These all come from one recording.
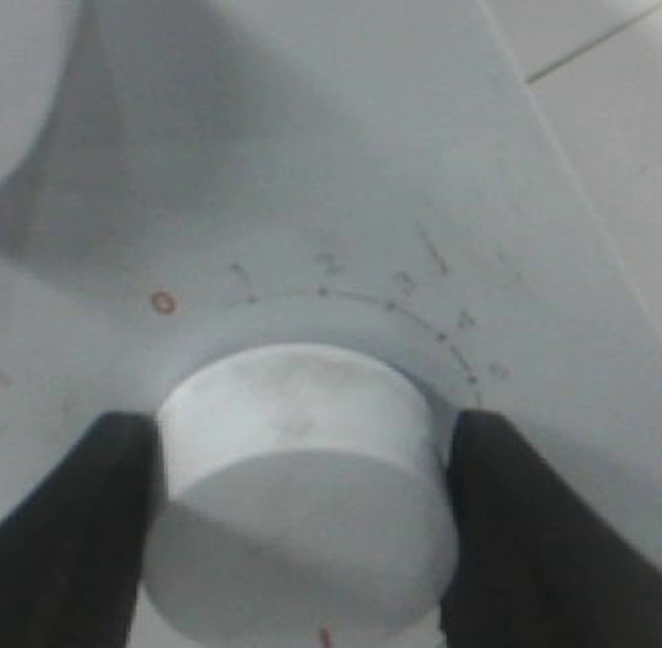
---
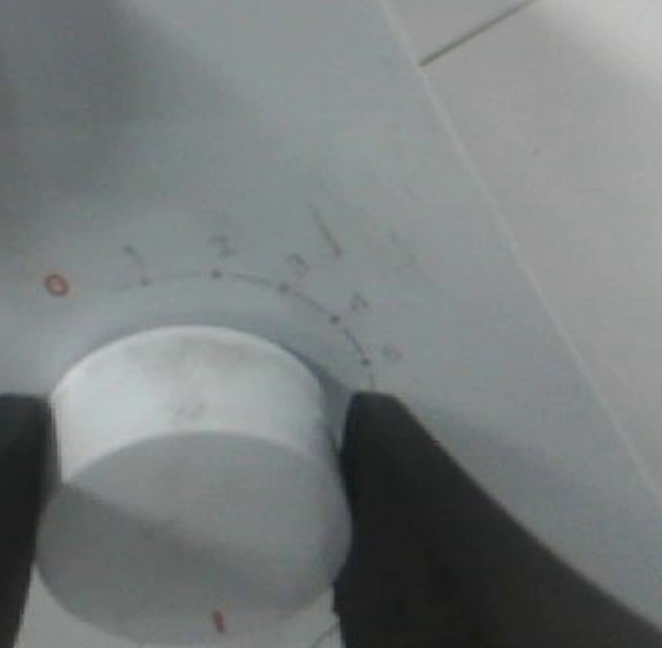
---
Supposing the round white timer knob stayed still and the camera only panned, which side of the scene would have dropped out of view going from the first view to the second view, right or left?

Left

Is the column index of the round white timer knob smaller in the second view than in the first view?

Yes

